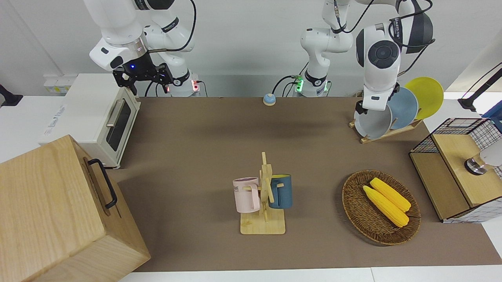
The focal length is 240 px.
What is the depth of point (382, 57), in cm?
60.1
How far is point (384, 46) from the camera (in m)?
0.601
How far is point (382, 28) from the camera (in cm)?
64.8
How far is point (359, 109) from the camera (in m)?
0.848
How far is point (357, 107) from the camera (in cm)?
85.8
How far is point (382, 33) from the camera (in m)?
0.637
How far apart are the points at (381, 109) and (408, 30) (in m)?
0.217
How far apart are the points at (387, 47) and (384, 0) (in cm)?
25.4
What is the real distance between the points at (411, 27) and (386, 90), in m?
0.168
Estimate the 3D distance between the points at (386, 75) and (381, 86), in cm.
6.5
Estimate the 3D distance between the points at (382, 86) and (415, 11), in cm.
20.4
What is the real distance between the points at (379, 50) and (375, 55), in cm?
1.5
